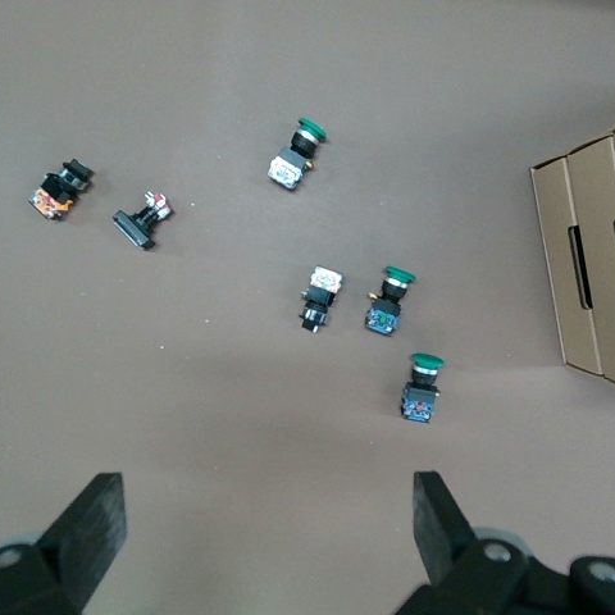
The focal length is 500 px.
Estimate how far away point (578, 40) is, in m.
0.56
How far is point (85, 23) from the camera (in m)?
0.60
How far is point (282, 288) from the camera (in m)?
0.61
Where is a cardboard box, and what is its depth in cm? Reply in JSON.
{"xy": [550, 178], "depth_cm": 53.7}
